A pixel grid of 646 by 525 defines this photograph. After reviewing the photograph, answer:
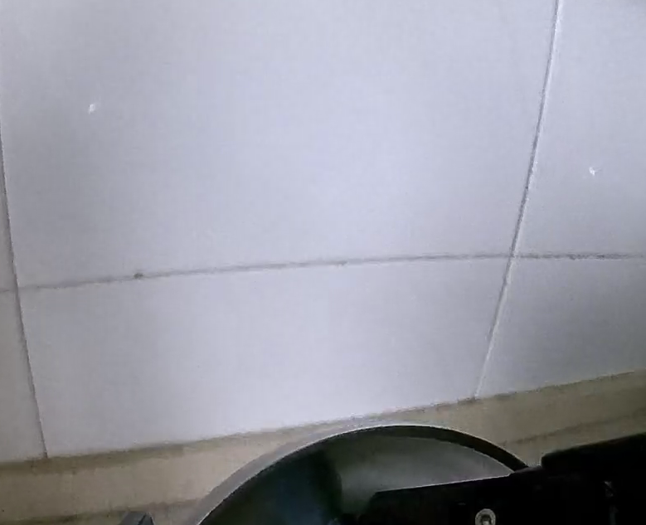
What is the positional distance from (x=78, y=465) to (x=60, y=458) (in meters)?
0.015

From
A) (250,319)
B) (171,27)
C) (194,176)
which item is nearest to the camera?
(171,27)

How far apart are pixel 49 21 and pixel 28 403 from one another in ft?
0.741

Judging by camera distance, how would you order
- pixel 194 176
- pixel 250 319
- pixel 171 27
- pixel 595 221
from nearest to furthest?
pixel 171 27, pixel 194 176, pixel 250 319, pixel 595 221

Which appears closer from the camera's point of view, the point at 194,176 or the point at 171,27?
the point at 171,27

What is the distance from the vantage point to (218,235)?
350mm

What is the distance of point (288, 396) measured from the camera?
1.357ft

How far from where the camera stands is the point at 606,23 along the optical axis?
387 mm

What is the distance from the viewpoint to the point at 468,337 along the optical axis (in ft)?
1.483

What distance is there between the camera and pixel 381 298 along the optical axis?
409mm

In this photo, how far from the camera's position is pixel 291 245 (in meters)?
0.370

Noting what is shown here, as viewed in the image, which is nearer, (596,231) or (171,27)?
(171,27)

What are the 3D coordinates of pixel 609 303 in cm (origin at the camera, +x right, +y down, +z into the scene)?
(24.9, 2.6, 49.7)

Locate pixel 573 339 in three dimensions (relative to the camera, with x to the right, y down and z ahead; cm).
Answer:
(21.6, 5.8, 49.8)

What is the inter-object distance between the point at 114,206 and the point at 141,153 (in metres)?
0.032

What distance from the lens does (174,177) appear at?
32.7cm

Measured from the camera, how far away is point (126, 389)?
1.197 feet

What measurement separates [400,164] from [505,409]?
0.231m

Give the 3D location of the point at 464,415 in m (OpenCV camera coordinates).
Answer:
(0.113, 0.116, 0.469)

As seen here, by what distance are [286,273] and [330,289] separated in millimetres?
33

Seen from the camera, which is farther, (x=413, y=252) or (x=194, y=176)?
(x=413, y=252)

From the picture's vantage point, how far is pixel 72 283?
328 millimetres

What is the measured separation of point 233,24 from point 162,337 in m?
0.186
